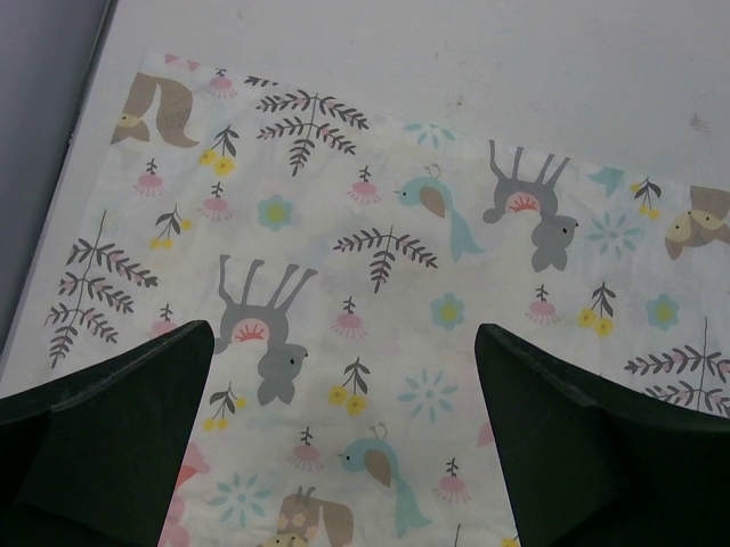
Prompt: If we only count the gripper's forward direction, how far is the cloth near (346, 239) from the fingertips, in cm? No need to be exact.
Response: 15

